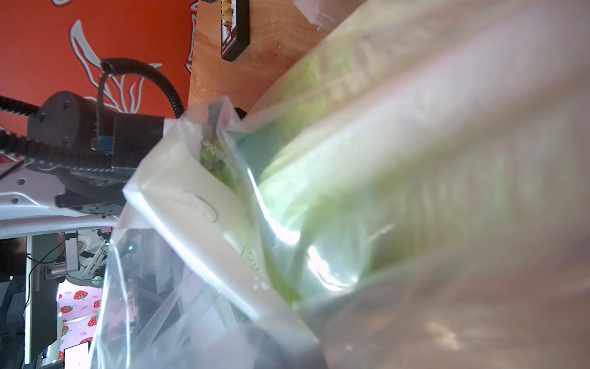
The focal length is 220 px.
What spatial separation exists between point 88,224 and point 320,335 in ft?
1.382

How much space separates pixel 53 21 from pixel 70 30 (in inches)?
1.06

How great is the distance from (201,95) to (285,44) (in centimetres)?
34.8

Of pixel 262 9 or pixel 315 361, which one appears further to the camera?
pixel 262 9

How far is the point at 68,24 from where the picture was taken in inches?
18.47

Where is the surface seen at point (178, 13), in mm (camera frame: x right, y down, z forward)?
(-300, -411, 565)

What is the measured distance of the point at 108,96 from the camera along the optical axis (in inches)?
22.07

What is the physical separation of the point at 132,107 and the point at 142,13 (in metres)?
0.217

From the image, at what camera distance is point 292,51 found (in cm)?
26.2

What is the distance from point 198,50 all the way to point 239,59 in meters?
0.257

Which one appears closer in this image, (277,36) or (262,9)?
(277,36)

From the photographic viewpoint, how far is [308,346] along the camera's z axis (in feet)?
0.223

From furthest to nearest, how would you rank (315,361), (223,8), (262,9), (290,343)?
1. (223,8)
2. (262,9)
3. (290,343)
4. (315,361)

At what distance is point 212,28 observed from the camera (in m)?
0.474

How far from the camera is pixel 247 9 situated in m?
0.340

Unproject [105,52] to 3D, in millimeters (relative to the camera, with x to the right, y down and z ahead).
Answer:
(-455, -295, 519)

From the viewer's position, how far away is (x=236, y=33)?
33.5 centimetres

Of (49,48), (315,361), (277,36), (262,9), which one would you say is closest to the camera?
(315,361)

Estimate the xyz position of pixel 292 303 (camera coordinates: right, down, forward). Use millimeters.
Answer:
(-3, 98, 198)

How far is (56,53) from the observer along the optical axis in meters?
0.477

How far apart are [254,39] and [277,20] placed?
2.36 inches

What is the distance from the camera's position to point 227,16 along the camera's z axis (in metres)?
0.350
